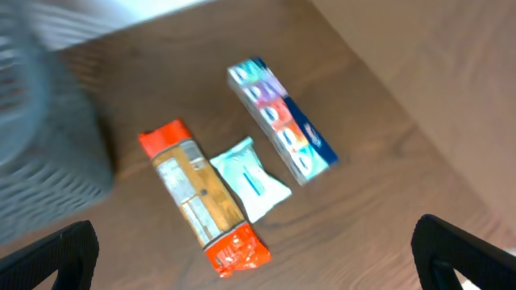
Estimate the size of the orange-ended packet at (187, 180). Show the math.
Actual size: about 28.8 cm
Opposite edges: (155, 131), (247, 268)
Size in pixels = sqrt((247 - 155)^2 + (268 - 131)^2) = 165 px
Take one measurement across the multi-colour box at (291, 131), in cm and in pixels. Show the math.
Actual size: about 26.0 cm
Opposite edges: (242, 62), (319, 171)
Size in pixels = sqrt((319 - 242)^2 + (171 - 62)^2) = 133 px
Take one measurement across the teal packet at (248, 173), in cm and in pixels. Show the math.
Actual size: about 13.2 cm
Opposite edges: (231, 148), (272, 208)
Size in pixels = sqrt((272 - 231)^2 + (208 - 148)^2) = 73 px
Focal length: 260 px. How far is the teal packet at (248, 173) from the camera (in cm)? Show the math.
Depth = focal length * actual size / size in pixels = 260 * 13.2 / 73 = 47.0 cm
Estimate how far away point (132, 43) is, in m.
0.598
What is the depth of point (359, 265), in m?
0.447
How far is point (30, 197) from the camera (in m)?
0.296
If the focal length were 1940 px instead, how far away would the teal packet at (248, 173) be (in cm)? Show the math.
Depth = focal length * actual size / size in pixels = 1940 * 13.2 / 73 = 350.8 cm
